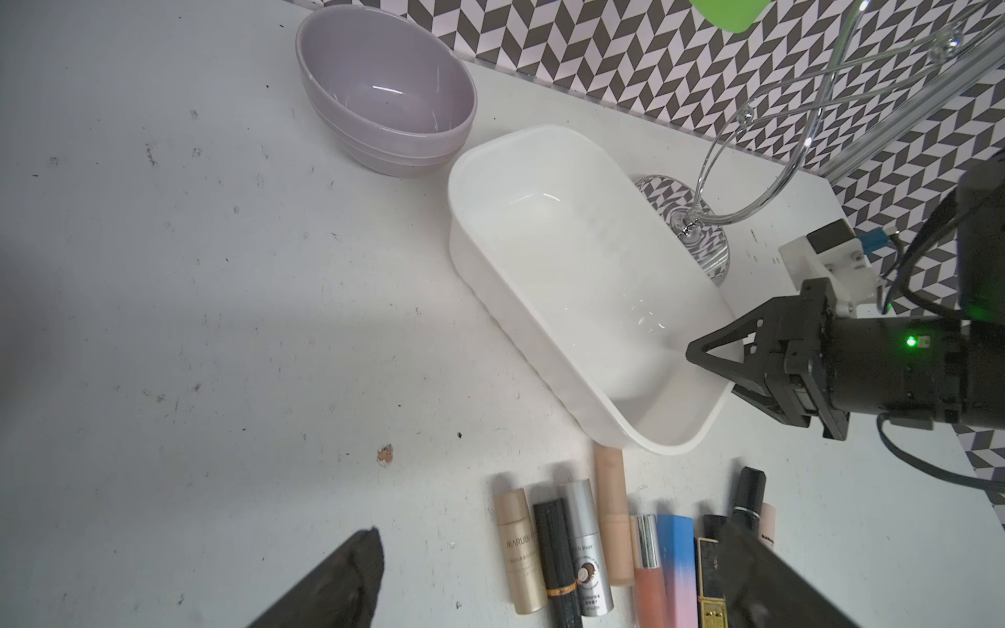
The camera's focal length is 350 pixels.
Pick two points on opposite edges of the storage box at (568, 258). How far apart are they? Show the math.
Physical span ≈ 25.7 cm
Edges: (479, 145), (707, 432)
Apparent span = √((707 − 479)² + (432 − 145)²) = 367 px
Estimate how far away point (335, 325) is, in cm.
24.2
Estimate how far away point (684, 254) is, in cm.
32.6
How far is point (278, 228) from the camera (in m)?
0.251
